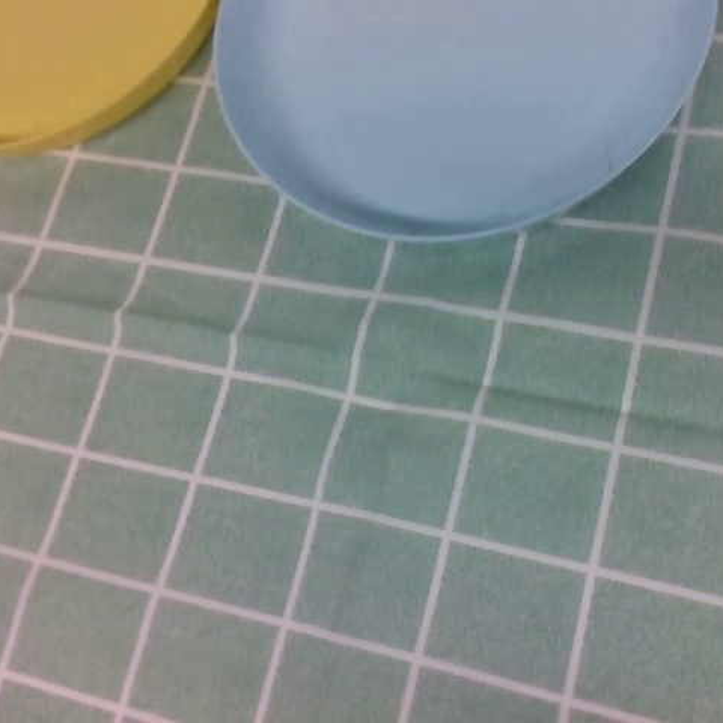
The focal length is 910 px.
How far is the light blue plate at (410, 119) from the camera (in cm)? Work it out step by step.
Actual span ≈ 16.8 cm
Opposite edges: (228, 120), (669, 120)
Span in pixels = 669 - 228 = 441 px
Distance = focal length × actual span / span in pixels = 910 × 16.8 / 441 = 34.7 cm
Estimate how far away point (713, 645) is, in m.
0.286
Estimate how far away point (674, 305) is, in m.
0.318
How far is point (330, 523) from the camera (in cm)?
32.2
